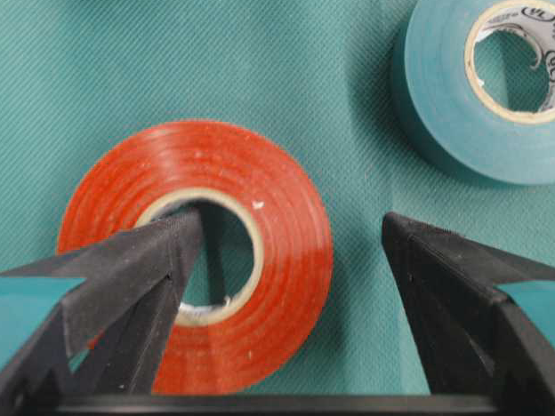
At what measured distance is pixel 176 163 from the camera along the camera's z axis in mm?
151

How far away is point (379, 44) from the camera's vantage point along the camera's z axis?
0.577 feet

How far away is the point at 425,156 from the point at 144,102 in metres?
0.09

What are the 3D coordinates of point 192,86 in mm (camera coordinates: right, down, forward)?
(-26, -37, 171)

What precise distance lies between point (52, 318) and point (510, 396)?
74 millimetres

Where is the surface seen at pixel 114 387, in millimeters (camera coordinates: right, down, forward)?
(-36, 39, 123)

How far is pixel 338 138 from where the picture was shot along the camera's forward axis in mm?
173

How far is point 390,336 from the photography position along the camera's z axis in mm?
170

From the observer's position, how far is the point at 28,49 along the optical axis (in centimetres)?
16.8

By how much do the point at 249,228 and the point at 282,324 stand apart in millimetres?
27

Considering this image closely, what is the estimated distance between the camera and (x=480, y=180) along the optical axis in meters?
0.16

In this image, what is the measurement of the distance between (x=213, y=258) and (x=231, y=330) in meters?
0.03

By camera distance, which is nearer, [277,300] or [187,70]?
[277,300]

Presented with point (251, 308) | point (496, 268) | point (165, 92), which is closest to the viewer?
point (496, 268)

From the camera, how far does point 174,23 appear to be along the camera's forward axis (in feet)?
0.56

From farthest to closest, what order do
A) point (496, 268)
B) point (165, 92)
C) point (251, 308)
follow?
point (165, 92), point (251, 308), point (496, 268)

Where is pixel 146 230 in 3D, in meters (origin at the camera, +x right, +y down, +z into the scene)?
(-0.033, 0.006, 0.140)

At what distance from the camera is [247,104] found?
17.2 centimetres

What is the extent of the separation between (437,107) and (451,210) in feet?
0.11

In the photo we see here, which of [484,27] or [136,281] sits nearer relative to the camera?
[136,281]

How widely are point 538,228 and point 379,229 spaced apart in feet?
0.16

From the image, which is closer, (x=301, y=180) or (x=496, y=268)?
(x=496, y=268)

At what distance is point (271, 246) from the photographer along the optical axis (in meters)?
0.15
